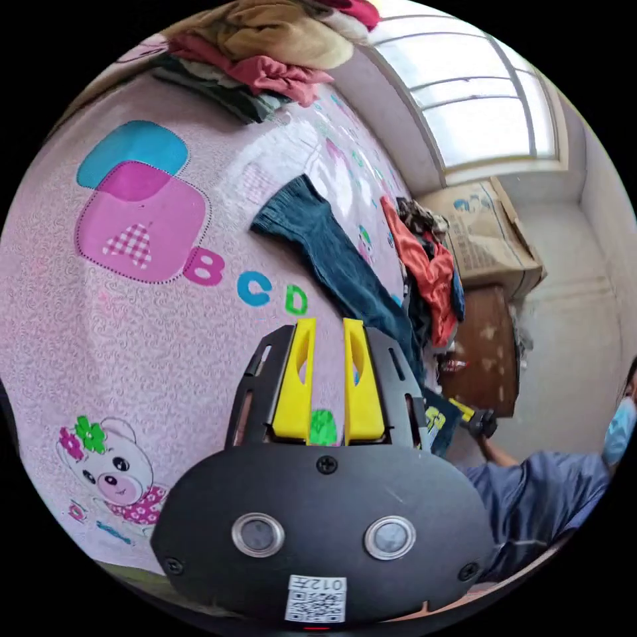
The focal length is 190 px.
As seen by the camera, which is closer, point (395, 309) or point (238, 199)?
point (238, 199)

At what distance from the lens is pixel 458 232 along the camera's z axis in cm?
148.9

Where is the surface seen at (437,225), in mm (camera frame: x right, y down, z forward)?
(774, -646, 993)

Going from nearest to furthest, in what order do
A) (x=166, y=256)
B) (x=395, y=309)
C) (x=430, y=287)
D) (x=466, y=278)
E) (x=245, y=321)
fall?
(x=166, y=256), (x=245, y=321), (x=395, y=309), (x=430, y=287), (x=466, y=278)

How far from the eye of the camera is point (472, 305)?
4.791 feet

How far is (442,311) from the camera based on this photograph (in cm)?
96.9

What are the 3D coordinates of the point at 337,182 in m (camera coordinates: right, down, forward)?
(0.053, -0.449, 0.494)

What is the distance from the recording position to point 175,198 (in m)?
0.168

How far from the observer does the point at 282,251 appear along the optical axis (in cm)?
29.9

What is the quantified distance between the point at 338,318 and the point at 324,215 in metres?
0.234

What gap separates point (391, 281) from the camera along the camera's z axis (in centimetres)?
72.3

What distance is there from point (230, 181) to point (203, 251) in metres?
0.140

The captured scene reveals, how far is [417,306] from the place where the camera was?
0.893 m

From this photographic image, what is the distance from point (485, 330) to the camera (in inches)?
52.59

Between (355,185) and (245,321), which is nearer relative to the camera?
(245,321)

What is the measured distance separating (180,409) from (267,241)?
26.8cm

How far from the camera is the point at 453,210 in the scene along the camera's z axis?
1.560 metres

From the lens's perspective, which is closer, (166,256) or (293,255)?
(166,256)

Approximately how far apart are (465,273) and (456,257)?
0.187 meters

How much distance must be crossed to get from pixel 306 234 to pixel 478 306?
1.895 meters

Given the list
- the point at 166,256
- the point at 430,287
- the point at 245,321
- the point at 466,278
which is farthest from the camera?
the point at 466,278

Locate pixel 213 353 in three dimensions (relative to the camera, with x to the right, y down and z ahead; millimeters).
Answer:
(-130, 37, 206)

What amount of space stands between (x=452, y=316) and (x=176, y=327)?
1.336 m
